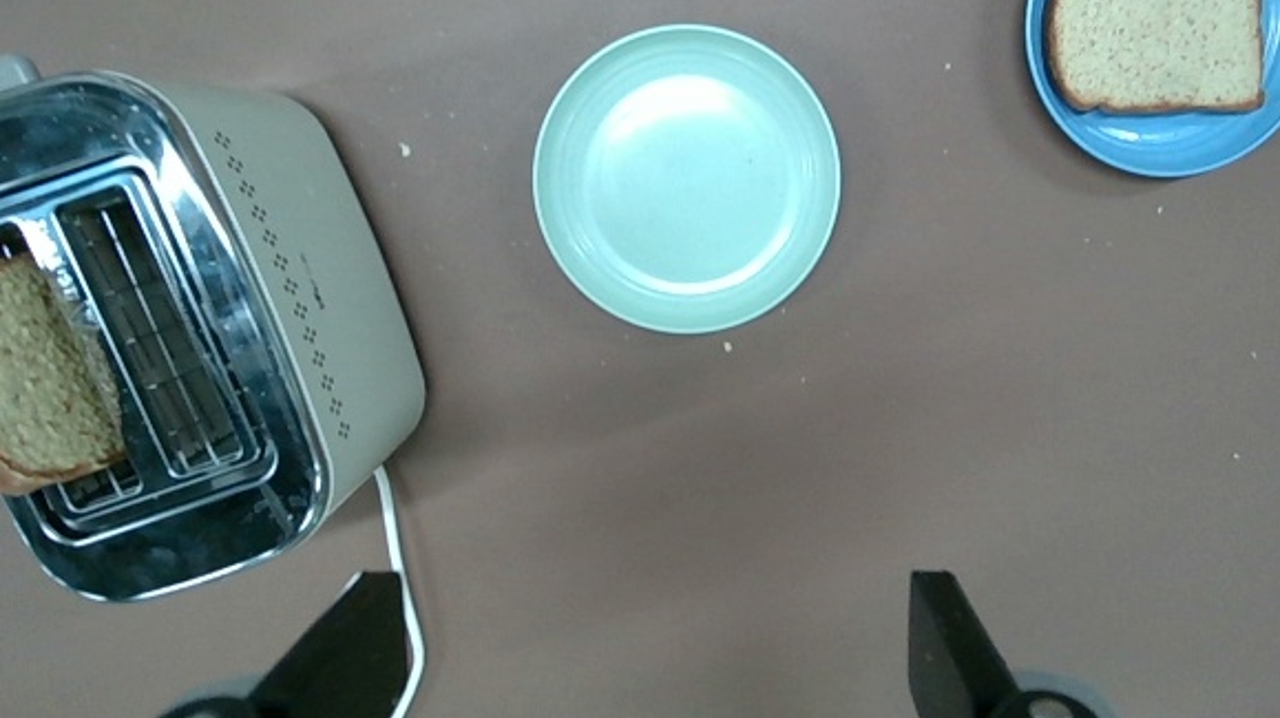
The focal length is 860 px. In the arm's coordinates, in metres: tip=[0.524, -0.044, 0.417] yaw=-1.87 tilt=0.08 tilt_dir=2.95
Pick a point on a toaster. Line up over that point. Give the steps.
Toaster: at (189, 213)
Going straight down, the gripper lands at: (693, 255)
Error right in the picture ≈ -0.230 m
Error up in the picture ≈ 0.053 m
Picture right, in the arm's axes = (cos(yaw), sin(yaw)) = (cos(-1.87), sin(-1.87)) = (-0.295, -0.956)
Picture up, in the arm's axes = (-sin(yaw), cos(yaw)) = (0.956, -0.295)
Move = error right × picture right + error up × picture up = -0.230 × (-0.295, -0.956) + 0.053 × (0.956, -0.295) = (0.119, 0.204) m
Target = tip + move = (0.524, -0.044) + (0.119, 0.204) = (0.643, 0.160) m
Distance to move = √(0.119² + 0.204²) = 0.236 m
Lined up to begin with (within 0.02 m)? 0.236 ≥ 0.02, so no
